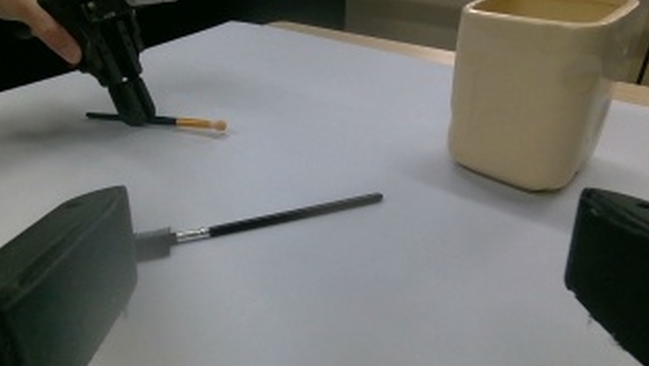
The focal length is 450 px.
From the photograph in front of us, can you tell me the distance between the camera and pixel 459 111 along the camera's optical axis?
0.979 feet

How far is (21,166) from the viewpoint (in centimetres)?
36.3

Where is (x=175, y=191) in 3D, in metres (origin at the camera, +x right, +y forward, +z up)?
(-0.109, 0.321, -0.006)

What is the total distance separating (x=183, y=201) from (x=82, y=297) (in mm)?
251

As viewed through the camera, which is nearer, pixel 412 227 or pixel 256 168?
pixel 412 227

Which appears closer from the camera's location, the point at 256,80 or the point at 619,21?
the point at 619,21

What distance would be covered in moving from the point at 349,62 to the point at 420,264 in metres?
0.332

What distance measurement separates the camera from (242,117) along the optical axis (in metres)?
0.418

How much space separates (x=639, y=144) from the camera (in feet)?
1.119

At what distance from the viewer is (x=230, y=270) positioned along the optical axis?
0.829 ft

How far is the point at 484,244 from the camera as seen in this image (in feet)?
0.853

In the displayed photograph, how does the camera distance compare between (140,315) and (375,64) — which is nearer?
(140,315)

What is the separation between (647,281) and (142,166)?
0.344 meters

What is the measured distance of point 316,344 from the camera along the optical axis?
0.210 m

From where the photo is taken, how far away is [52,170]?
0.354 metres

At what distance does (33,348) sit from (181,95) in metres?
0.445

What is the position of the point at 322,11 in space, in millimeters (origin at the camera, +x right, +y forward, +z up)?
(-7, 1377, 539)

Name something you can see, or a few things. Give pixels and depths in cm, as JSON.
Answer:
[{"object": "stick", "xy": [193, 121], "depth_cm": 39.3}]
